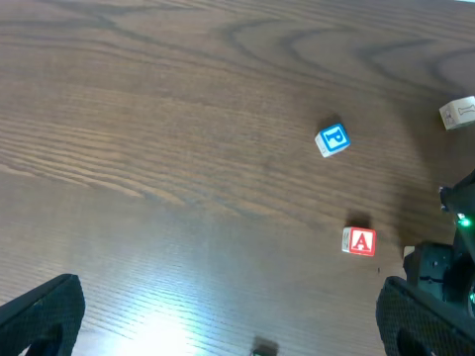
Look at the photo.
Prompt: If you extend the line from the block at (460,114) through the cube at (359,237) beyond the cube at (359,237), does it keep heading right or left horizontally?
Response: left

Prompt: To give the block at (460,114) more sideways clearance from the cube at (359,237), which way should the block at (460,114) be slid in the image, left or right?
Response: right

